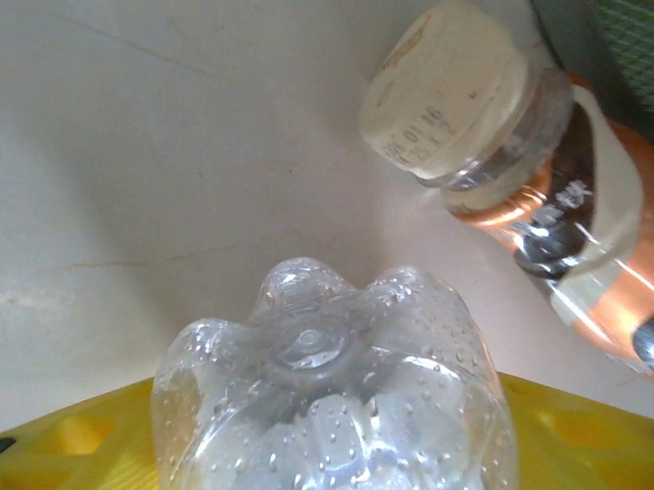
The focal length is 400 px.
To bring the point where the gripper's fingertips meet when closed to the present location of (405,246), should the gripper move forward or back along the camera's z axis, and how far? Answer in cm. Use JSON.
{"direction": "forward", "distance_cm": 2.1}

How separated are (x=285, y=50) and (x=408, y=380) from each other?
0.230ft

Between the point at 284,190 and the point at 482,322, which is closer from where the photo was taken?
the point at 284,190

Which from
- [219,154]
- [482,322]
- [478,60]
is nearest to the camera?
[478,60]

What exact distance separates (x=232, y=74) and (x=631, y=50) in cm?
8.8

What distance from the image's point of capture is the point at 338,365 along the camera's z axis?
0.06 meters

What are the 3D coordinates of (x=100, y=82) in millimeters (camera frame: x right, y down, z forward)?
(-44, -31, 77)

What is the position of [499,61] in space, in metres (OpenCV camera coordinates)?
(0.029, -0.031, 0.068)

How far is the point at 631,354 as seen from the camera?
10.0 cm

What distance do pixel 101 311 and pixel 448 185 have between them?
0.08 meters

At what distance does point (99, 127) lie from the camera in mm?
79

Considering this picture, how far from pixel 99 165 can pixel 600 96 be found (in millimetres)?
124

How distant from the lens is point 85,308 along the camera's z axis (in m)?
0.09

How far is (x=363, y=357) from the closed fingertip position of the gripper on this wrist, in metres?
0.03

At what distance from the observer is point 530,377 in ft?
0.51

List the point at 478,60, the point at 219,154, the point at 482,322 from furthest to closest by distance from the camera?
the point at 482,322
the point at 219,154
the point at 478,60

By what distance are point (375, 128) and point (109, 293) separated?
70 millimetres

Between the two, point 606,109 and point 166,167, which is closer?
point 166,167

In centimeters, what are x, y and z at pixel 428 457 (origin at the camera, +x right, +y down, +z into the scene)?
(1.4, 3.0, 5.7)

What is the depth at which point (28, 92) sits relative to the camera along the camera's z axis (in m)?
0.07

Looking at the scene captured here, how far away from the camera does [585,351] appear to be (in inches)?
6.39

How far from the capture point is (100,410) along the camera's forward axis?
7.4 cm

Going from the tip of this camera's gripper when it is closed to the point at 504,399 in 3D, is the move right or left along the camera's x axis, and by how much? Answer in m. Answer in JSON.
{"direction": "right", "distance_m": 0.031}

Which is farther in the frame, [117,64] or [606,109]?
[606,109]

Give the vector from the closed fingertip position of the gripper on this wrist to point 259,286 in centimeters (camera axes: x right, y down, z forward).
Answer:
(-1.9, -2.4, 1.0)

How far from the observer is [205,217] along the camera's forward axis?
0.09 m
